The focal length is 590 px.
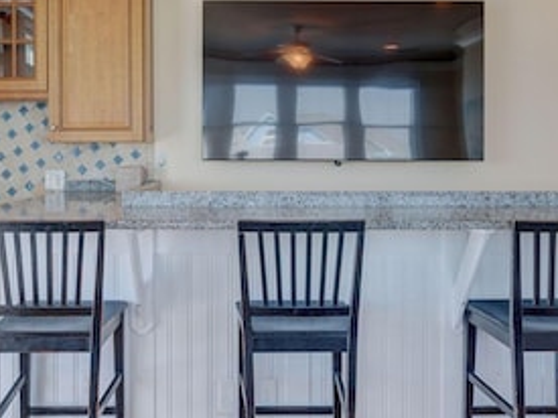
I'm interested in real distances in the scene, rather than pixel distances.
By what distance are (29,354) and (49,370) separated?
288 mm

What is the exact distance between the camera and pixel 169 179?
3.71 metres

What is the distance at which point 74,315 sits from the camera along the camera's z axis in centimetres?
193

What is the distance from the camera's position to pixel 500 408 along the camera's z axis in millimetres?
2325

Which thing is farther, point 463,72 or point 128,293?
point 463,72

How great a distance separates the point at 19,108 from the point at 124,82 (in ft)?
2.57

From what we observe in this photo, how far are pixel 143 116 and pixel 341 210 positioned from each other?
58.6 inches

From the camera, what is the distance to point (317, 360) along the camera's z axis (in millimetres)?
2408

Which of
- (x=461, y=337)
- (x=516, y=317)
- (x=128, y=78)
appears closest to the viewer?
(x=516, y=317)

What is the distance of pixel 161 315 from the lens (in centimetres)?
235

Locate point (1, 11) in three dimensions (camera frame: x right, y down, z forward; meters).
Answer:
(-1.62, -1.16, 3.30)

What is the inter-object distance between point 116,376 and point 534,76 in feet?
9.93

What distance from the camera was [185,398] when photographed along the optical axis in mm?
2395

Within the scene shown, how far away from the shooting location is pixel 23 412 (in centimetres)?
227

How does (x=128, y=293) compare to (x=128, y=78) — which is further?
(x=128, y=78)

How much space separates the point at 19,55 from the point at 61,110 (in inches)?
16.3

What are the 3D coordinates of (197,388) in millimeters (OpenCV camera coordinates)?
(-328, 705, 2393)

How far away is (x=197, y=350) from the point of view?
7.80ft

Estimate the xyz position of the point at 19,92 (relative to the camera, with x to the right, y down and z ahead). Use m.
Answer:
(-1.51, -0.68, 3.31)

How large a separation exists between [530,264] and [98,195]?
2.39m

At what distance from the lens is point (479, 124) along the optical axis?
12.1 feet

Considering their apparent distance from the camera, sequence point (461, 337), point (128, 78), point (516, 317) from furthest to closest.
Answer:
1. point (128, 78)
2. point (461, 337)
3. point (516, 317)

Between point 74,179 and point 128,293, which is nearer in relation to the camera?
point 128,293
